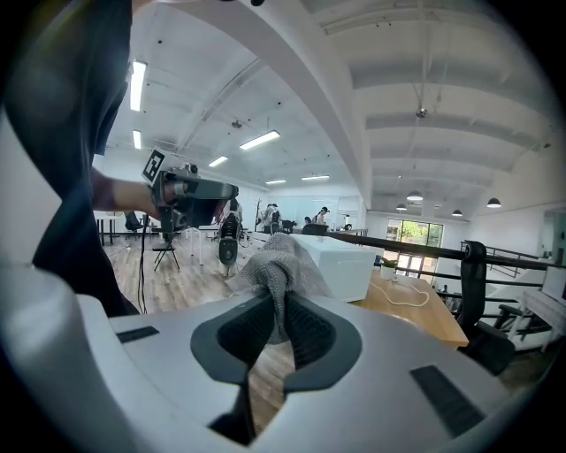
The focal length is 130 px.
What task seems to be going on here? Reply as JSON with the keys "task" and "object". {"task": "picking up or moving a cloth with a gripper", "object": "grey cloth"}
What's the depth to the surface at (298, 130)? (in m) 3.31 meters.
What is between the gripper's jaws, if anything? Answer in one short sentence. A piece of grey cloth is between the gripper's jaws.
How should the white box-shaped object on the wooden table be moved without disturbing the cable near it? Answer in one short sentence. Check that the white cable isn't attached or caught, then lift the box straight up with a steady hold.
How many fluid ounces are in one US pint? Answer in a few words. 16 US fluid ounces
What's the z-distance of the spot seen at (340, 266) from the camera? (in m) 0.49 meters.
